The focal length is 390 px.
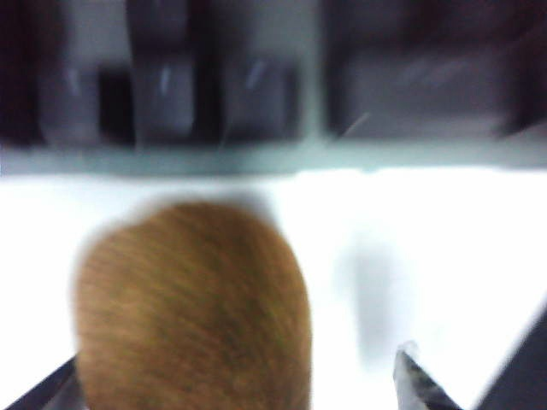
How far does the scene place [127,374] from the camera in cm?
7.8

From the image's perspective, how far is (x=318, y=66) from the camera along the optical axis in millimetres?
87

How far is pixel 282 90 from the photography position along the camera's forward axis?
0.288 feet

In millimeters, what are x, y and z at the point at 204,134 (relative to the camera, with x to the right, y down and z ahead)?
(-18, -16, 92)

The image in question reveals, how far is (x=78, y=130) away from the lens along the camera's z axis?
9.2cm

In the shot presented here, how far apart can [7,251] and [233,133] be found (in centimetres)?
8.9

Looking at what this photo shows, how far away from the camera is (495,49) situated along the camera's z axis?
0.275 ft

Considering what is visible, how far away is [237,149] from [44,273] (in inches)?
3.11

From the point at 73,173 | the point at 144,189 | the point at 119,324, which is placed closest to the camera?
the point at 119,324

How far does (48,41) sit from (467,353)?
0.146 metres

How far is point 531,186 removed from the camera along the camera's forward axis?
0.406 ft

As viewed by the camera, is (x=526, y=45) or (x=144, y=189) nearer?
(x=526, y=45)

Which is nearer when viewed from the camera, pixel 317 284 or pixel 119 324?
pixel 119 324

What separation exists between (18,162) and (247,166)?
58 mm

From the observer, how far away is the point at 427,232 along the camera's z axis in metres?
0.124

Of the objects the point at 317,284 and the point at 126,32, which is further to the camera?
the point at 317,284

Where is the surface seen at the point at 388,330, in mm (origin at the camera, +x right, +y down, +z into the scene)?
(35, 41, 125)

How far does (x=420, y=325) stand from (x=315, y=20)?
0.316 ft

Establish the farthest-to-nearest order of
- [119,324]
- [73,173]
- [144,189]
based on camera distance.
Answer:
[144,189] > [73,173] > [119,324]

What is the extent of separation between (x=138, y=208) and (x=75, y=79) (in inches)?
1.81

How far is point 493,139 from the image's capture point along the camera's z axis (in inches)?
3.61

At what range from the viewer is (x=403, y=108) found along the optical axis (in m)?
0.086

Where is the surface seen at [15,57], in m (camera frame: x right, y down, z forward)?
(-0.060, -0.033, 0.088)
